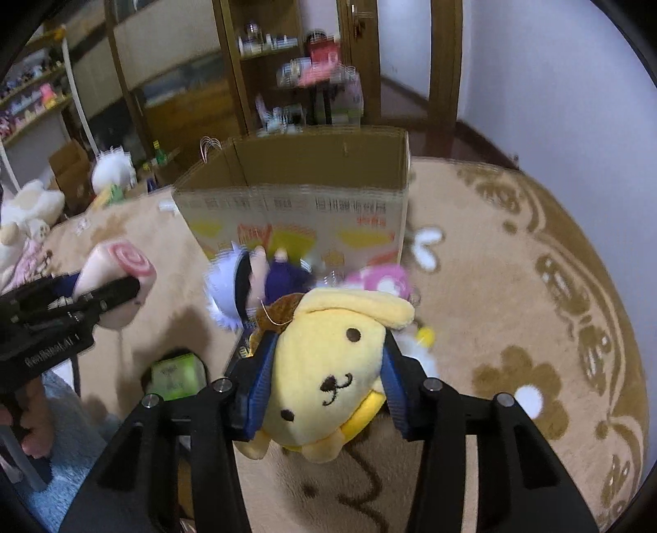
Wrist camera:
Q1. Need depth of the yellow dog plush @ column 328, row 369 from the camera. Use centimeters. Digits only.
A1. 9.8

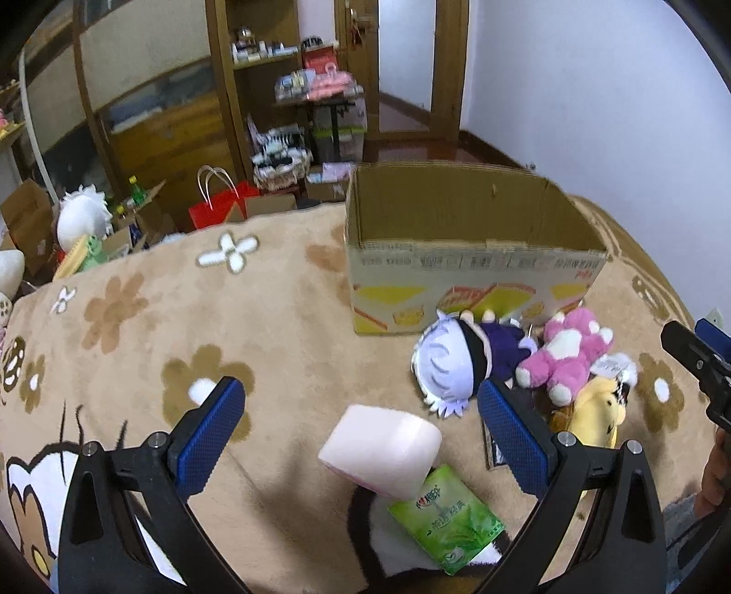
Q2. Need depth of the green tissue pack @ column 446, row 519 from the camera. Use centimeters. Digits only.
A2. 14.0

